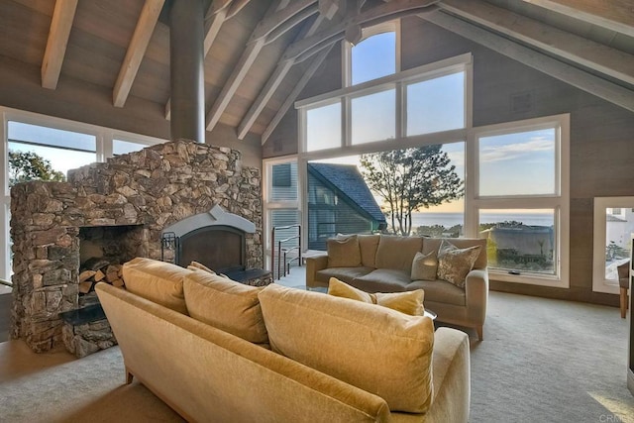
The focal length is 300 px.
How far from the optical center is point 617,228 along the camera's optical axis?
3812 millimetres

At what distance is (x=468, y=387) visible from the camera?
160 centimetres

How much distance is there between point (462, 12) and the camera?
400 centimetres

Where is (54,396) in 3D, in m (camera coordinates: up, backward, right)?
(-1.30, -2.07, -1.83)

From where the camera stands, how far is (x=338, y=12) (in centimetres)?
505

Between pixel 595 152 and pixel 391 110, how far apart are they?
3.03 meters

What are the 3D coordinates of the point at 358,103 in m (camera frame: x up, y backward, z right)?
(2.18, -5.99, 0.83)

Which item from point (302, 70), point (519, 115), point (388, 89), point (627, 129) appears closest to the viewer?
point (627, 129)

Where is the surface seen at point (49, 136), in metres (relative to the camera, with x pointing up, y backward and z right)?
(1.04, -4.08, -3.69)

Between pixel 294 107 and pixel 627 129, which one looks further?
pixel 294 107

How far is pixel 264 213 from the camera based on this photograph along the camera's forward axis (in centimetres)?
718

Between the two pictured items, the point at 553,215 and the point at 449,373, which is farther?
the point at 553,215

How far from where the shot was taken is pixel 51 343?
280cm

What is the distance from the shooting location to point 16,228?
9.97 feet

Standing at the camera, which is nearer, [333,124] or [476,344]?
[476,344]

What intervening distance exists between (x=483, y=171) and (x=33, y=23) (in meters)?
6.49

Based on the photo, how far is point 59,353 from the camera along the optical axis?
2725 mm

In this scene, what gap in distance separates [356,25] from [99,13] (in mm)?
3571

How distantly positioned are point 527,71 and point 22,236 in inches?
256

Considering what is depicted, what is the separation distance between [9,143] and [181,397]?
4.23 metres

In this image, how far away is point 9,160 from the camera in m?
3.76

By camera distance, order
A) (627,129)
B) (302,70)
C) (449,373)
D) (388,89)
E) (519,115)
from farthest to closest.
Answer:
1. (302,70)
2. (388,89)
3. (519,115)
4. (627,129)
5. (449,373)

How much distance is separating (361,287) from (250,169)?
2.72 meters
